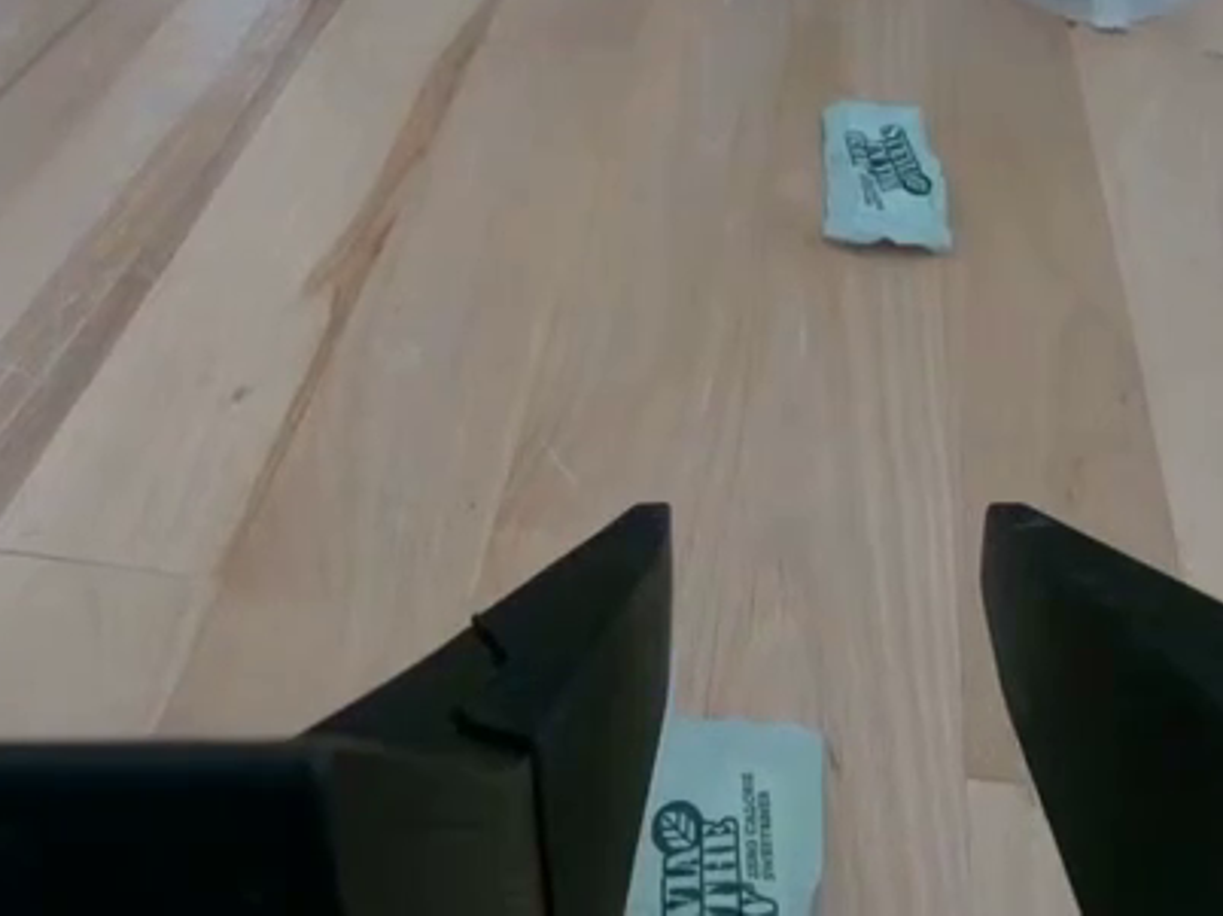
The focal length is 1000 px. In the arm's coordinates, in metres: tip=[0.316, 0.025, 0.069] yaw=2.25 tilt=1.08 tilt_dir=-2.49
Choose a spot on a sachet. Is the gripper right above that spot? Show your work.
Sachet: pixel (731, 850)
Where the gripper would land: (753, 802)
Gap right in the picture: about -0.003 m
Gap up in the picture: about -0.007 m
Picture right, in the arm's axes = (cos(yaw), sin(yaw)) = (cos(2.25), sin(2.25)) = (-0.628, 0.778)
Picture up, in the arm's axes = (-sin(yaw), cos(yaw)) = (-0.778, -0.628)
Move = gap right * picture right + gap up * picture up = -0.003 * (-0.628, 0.778) + (-0.007) * (-0.778, -0.628) = (0.007, 0.002) m
Goal = tip + move = (0.316, 0.025) + (0.007, 0.002) = (0.323, 0.027) m
Distance to move = sqrt(0.007^2 + 0.002^2) = 0.007 m
Lined up (within 0.02 m)? 0.007 < 0.02, so yes
